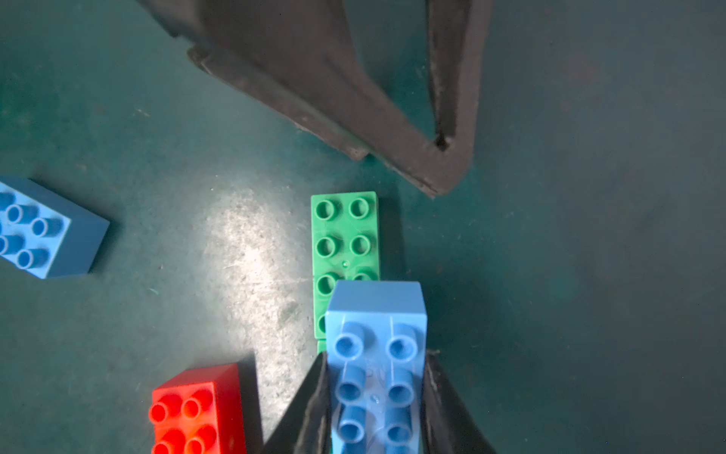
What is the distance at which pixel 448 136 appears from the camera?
0.077 m

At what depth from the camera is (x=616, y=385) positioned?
13.3cm

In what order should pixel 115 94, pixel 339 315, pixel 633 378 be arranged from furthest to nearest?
pixel 115 94 → pixel 633 378 → pixel 339 315

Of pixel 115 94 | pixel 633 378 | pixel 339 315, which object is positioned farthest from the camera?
pixel 115 94

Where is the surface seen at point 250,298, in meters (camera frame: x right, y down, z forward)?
(-0.066, 0.040, 0.147)

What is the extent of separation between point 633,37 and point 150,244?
304 mm

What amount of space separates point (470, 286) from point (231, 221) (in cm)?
14.2

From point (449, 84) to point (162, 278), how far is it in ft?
0.583

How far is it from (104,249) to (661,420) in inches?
12.73

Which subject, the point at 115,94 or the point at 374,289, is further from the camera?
the point at 115,94

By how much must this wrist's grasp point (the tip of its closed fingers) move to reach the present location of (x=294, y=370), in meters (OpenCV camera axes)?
(-0.044, 0.025, 0.049)

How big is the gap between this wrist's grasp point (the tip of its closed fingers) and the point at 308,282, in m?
0.067

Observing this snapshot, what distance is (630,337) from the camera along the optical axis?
13.5 cm

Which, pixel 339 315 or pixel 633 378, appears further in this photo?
pixel 633 378

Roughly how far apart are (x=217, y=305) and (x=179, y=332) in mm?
27

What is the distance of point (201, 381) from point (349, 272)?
0.092 meters

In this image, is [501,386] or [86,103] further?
[86,103]

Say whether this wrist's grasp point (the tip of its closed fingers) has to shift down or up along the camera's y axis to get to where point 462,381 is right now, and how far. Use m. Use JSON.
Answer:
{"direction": "down", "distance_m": 0.028}

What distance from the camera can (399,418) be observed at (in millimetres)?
77

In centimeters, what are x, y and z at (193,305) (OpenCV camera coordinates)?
(-10.0, 4.4, 14.9)

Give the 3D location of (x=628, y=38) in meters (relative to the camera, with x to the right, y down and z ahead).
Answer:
(0.151, -0.099, 0.145)

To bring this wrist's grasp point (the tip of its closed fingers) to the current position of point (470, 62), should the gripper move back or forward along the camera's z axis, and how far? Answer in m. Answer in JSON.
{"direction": "back", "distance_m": 0.028}

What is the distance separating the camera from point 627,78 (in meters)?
0.143

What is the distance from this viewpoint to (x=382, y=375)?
0.078 metres

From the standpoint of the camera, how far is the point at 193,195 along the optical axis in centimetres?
15.3

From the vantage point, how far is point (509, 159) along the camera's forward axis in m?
0.144

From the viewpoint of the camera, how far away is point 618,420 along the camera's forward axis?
13.2cm
